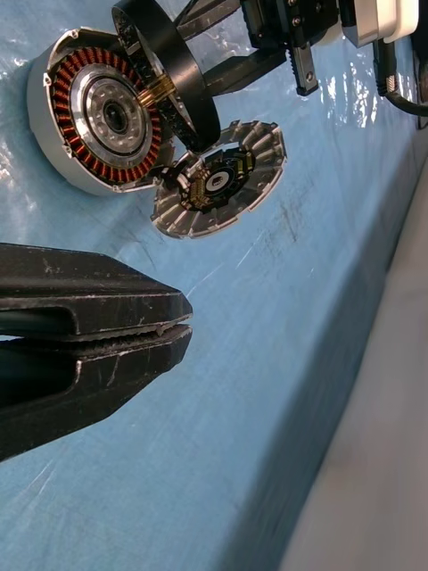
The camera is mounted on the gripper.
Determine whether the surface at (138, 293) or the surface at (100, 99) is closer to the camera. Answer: the surface at (138, 293)
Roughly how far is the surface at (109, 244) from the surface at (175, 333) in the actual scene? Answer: about 7.2 inches
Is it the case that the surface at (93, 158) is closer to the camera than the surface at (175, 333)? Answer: no
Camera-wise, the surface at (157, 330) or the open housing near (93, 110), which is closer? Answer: the surface at (157, 330)
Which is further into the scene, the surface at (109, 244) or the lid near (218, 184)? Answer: the surface at (109, 244)
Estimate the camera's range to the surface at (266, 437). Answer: about 17.6 inches
